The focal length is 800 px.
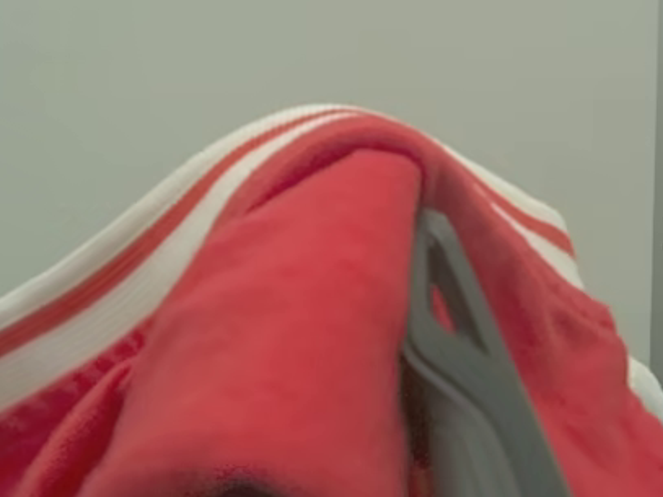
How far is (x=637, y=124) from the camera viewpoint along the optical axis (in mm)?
780

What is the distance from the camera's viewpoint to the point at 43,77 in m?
0.873

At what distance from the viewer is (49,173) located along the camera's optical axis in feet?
2.963

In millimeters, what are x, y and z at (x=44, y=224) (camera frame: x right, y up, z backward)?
(-326, 29, -921)

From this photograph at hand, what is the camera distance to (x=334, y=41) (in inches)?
32.04

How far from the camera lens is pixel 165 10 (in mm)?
832

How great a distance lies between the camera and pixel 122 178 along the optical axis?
2.916ft

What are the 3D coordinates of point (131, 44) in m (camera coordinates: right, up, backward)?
(-0.216, 0.219, -0.847)

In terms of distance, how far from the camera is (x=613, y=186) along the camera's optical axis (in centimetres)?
79.9

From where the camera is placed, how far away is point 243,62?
0.835 m

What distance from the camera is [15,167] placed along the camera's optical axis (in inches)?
35.76
